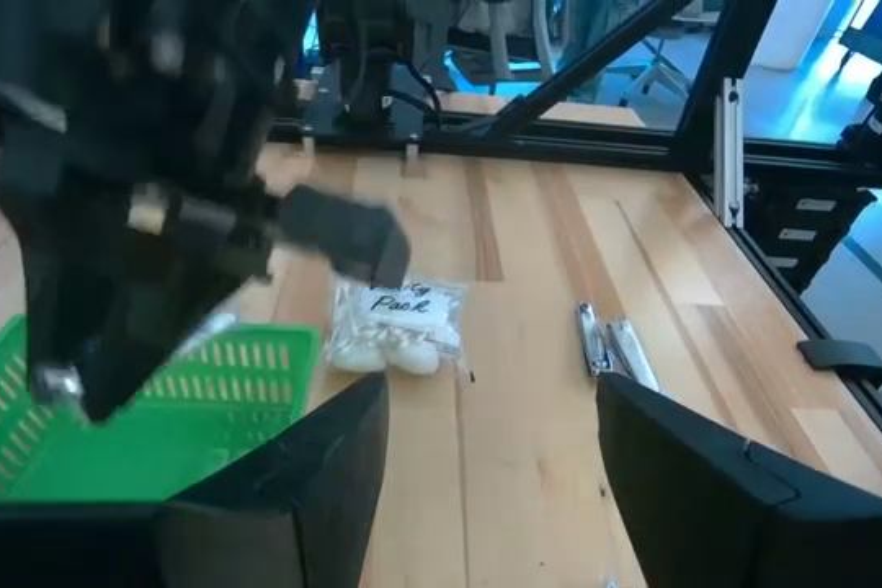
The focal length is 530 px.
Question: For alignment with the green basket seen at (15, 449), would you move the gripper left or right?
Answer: Left.

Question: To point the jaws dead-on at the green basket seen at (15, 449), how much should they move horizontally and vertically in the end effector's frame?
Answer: Left: 22.2 cm, down: 10.0 cm.

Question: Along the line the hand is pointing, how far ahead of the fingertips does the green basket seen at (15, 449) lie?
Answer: Approx. 11.6 cm.

